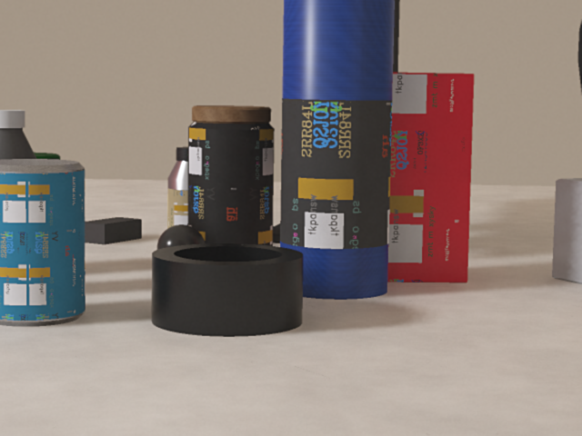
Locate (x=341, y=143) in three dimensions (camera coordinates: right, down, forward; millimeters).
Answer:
(39, -57, 941)

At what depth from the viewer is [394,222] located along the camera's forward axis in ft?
3.40

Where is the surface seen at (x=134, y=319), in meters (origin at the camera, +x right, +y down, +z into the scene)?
(-0.111, 0.072, 0.865)

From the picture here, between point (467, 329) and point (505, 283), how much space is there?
20.4cm

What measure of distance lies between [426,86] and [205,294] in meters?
0.32

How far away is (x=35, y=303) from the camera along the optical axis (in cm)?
82.9

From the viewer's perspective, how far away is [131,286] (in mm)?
1000

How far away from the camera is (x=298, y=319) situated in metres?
0.85

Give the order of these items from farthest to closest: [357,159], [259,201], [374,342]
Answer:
[259,201]
[357,159]
[374,342]

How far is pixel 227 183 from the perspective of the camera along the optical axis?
3.655 ft

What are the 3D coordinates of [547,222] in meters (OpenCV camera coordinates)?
(0.317, 0.005, 1.510)

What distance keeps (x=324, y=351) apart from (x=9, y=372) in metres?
0.20

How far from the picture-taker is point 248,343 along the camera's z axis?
791 millimetres

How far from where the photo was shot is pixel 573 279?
1.05 metres

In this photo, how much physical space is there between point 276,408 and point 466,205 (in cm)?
44.1

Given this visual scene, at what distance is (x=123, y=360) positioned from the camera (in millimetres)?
740

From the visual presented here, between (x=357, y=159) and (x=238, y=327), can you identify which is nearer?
(x=238, y=327)

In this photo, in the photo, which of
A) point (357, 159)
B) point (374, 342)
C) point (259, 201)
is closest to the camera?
point (374, 342)

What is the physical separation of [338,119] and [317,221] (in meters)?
0.08

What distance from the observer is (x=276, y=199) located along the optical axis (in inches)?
68.51

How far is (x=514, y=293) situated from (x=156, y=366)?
0.38 m

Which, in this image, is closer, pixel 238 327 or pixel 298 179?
pixel 238 327

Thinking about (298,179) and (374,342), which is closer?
(374,342)
